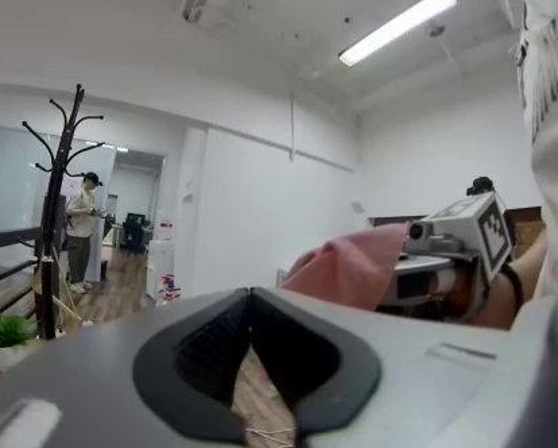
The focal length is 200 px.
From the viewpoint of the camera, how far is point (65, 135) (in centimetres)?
52.5

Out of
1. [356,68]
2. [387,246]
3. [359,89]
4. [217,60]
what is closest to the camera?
[387,246]

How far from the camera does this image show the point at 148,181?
3.628m

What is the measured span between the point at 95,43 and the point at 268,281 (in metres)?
3.124

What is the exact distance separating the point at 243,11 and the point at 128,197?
3857mm

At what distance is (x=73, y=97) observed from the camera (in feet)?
3.350

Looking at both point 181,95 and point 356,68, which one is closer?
point 181,95

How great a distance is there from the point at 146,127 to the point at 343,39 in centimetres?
341.0

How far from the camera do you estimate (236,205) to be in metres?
2.009

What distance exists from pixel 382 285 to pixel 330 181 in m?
2.877

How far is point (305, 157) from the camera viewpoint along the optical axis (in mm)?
2540

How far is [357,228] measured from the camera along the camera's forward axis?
10.493 feet

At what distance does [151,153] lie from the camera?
9.856 feet

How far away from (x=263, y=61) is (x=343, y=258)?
2.847 meters

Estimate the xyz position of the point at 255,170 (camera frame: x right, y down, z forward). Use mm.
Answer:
(-246, -571, 2119)

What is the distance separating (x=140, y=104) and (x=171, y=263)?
7.120 ft

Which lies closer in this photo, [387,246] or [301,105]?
[387,246]

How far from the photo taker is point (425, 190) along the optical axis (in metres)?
2.402

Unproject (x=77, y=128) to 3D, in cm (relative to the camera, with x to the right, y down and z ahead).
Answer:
(-336.0, -150.9, 215.5)

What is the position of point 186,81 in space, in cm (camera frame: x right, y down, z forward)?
(-88.6, -141.1, 157.4)

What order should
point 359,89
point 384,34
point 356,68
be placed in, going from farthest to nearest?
point 359,89, point 356,68, point 384,34

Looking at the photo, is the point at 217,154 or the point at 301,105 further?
the point at 301,105

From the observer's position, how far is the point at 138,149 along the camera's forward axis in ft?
9.323
